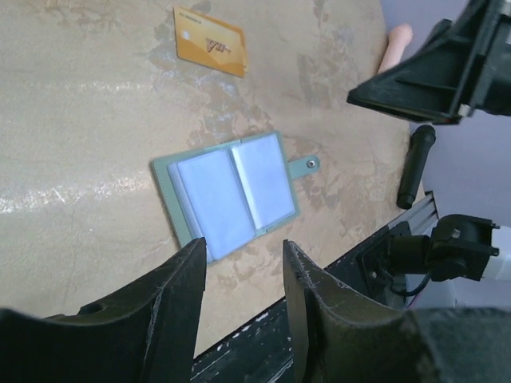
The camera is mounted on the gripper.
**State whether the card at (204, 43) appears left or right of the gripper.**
Left.

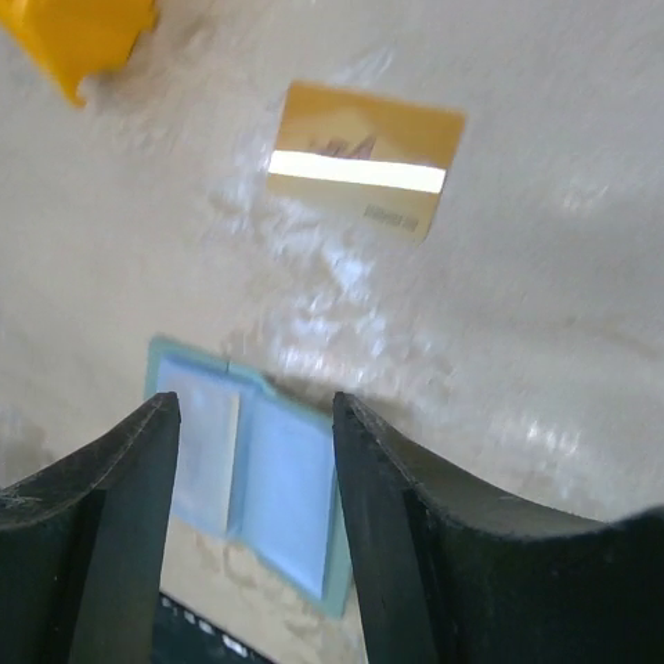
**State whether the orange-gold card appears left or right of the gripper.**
Right.

